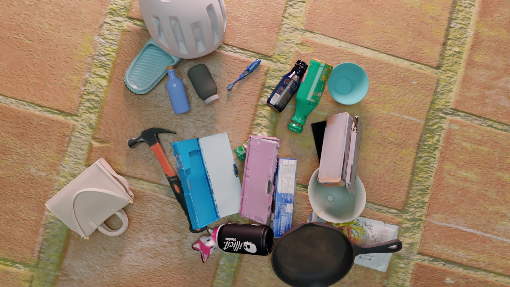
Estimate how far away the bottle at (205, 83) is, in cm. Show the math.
Endpoints: (194, 65), (213, 102)
Actual size ≈ 11.7 cm
Size in pixels = √((213 - 194)² + (102 - 65)²) = 42 px
Focal length ≈ 370 px
Distance = focal length × actual size / size in pixels = 370 × 11.7 / 42 = 103.1 cm
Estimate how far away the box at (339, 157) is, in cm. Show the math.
Endpoints: (345, 112), (336, 186)
Actual size ≈ 21.0 cm
Size in pixels = √((345 - 336)² + (186 - 112)²) = 75 px
Distance = focal length × actual size / size in pixels = 370 × 21.0 / 75 = 103.6 cm
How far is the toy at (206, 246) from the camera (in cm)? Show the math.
Endpoints: (194, 249), (218, 227)
Actual size ≈ 9.3 cm
Size in pixels = √((218 - 194)² + (249 - 227)²) = 33 px
Distance = focal length × actual size / size in pixels = 370 × 9.3 / 33 = 104.3 cm
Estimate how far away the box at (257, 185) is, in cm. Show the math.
Endpoints: (263, 136), (253, 220)
Actual size ≈ 23.4 cm
Size in pixels = √((263 - 253)² + (220 - 136)²) = 85 px
Distance = focal length × actual size / size in pixels = 370 × 23.4 / 85 = 101.9 cm
